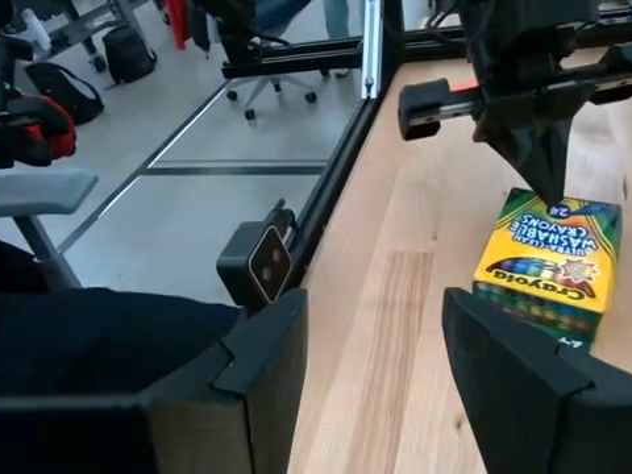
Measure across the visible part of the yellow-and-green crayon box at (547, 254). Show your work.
Actual size ≈ 7.3 cm
Endpoints: (494, 232), (612, 283)
Size in pixels = sqrt((612 - 494)^2 + (283 - 232)^2) = 129 px
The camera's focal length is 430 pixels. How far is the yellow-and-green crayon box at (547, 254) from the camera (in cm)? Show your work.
Distance from the camera = focal length * actual size / size in pixels = 430 * 7.3 / 129 = 24.3 cm
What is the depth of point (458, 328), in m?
0.09
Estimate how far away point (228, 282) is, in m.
0.28
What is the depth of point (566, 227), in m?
0.27
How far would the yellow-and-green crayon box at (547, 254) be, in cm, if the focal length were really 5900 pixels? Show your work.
Distance from the camera = focal length * actual size / size in pixels = 5900 * 7.3 / 129 = 333.9 cm
